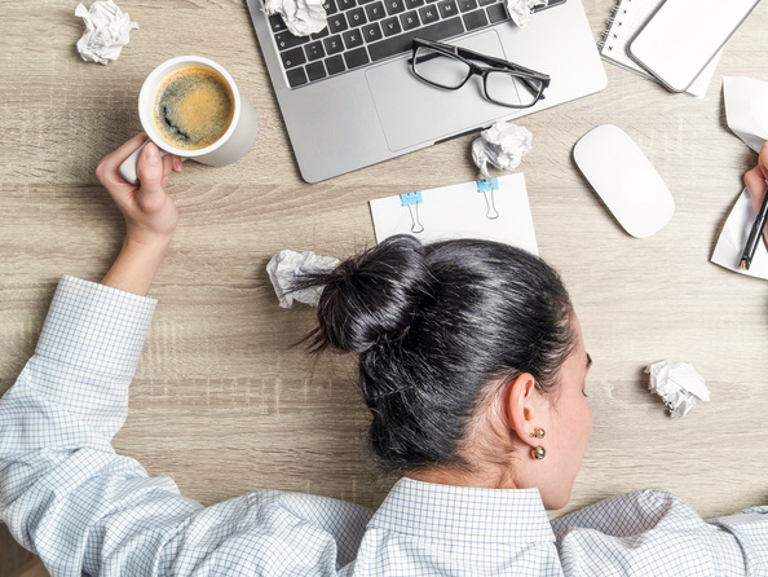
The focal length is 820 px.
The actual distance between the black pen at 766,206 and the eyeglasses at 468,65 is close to 296 mm.
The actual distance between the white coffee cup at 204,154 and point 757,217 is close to 485 mm.
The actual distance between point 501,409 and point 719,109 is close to 357 mm.
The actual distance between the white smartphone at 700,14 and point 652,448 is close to 400 mm.
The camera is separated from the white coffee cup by 680 mm.
